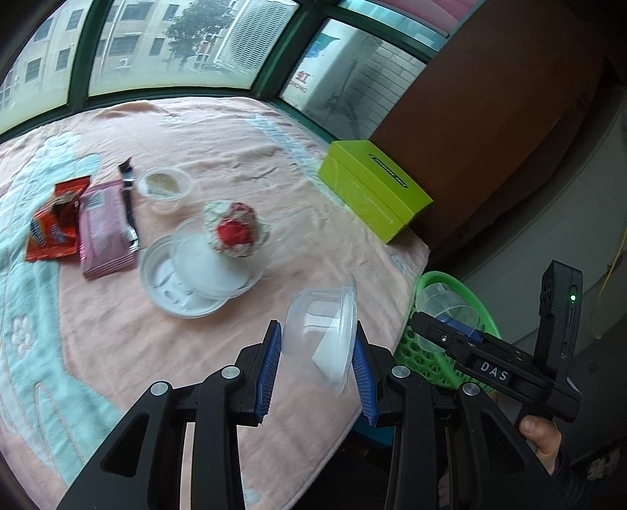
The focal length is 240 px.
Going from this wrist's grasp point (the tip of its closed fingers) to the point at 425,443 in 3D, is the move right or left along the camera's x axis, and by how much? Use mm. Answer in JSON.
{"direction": "right", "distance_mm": 30}

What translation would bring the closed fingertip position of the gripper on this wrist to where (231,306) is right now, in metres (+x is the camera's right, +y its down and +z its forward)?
(-0.079, 0.004, 0.094)

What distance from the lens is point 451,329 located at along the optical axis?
0.535ft

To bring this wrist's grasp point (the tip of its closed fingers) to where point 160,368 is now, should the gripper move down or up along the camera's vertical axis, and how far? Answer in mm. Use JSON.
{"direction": "down", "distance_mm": 48}

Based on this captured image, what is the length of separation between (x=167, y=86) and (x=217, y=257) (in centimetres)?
60.4

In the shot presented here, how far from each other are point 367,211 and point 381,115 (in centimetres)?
92.8

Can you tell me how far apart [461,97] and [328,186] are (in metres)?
0.371

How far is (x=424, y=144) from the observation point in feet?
1.464

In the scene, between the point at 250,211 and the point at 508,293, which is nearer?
the point at 250,211

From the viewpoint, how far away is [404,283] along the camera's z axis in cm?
39.0

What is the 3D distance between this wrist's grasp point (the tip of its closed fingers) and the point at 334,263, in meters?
0.213

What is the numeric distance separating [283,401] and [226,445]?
164 millimetres

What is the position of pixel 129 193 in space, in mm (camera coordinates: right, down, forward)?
(-216, -86, 213)

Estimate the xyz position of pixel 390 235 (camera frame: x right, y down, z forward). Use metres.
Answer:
(0.144, -0.059, 0.427)

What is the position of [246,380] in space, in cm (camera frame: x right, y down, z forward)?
(-2.4, 4.1, 7.7)

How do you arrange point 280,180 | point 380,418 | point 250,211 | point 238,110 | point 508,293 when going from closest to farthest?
1. point 380,418
2. point 250,211
3. point 280,180
4. point 238,110
5. point 508,293

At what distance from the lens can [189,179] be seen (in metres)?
0.253

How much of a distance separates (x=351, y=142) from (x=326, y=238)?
0.793ft

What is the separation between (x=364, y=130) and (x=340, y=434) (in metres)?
1.296

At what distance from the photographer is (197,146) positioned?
35.1 centimetres

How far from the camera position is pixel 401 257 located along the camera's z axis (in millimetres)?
445

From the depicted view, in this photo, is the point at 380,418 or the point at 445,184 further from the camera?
the point at 445,184

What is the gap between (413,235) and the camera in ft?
1.703

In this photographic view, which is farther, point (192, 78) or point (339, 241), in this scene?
point (192, 78)

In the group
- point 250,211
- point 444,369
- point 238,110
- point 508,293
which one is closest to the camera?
point 250,211

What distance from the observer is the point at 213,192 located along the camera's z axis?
30.6 centimetres

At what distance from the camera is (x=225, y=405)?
0.204 feet
